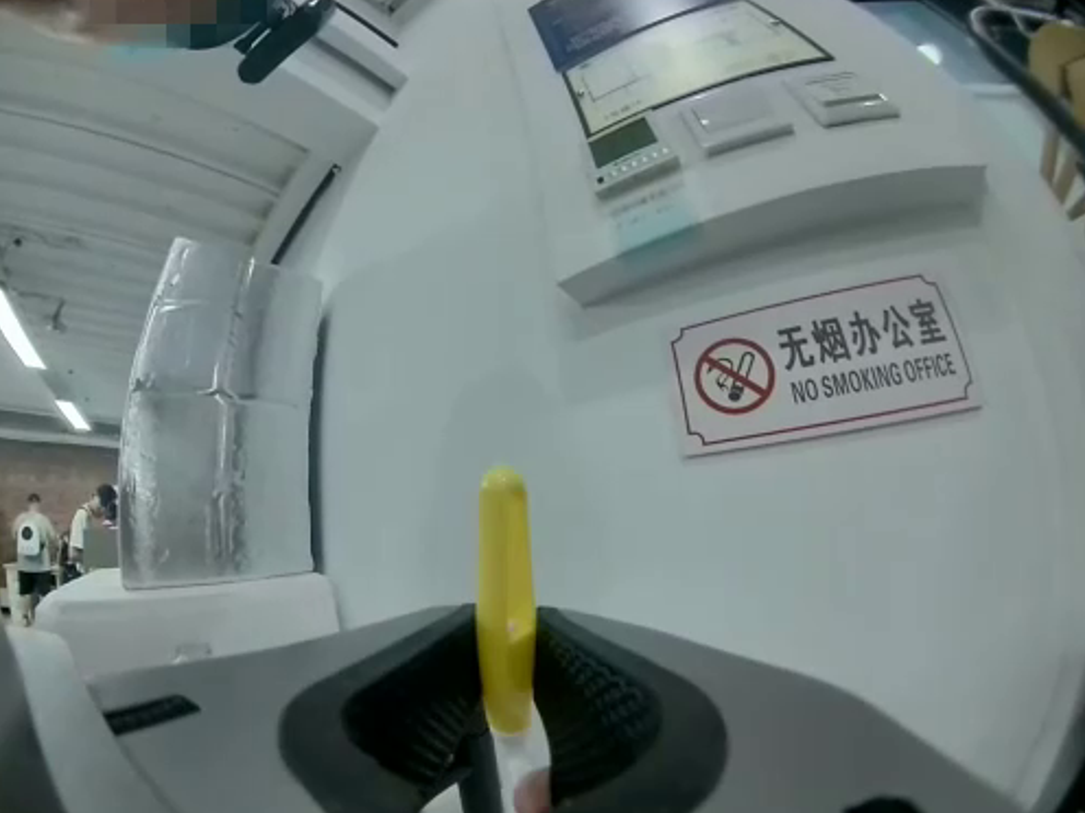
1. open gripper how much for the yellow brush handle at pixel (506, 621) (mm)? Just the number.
17
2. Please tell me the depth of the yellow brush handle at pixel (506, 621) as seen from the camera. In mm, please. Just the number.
92
